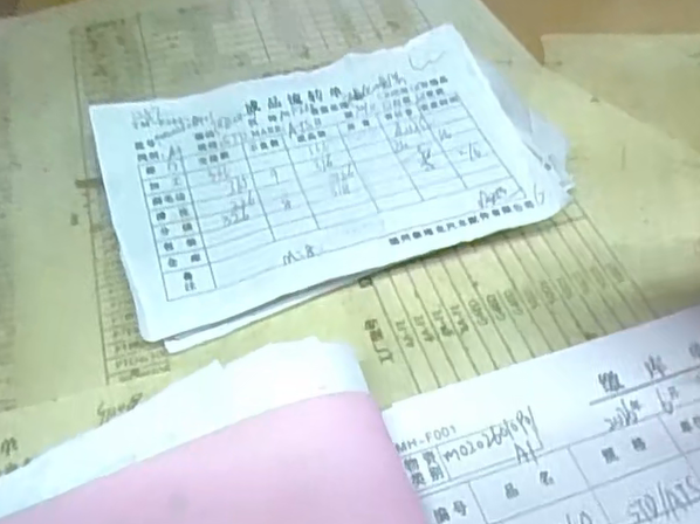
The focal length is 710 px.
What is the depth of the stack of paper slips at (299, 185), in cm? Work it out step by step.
Edges: (116, 234), (560, 134)
Physical size ≈ 16.6 cm
Size in the image = √((560 − 116)² + (234 − 134)²) = 455 px
Distance = focal length × physical size / size in the image = 710 × 16.6 / 455 = 25.9 cm
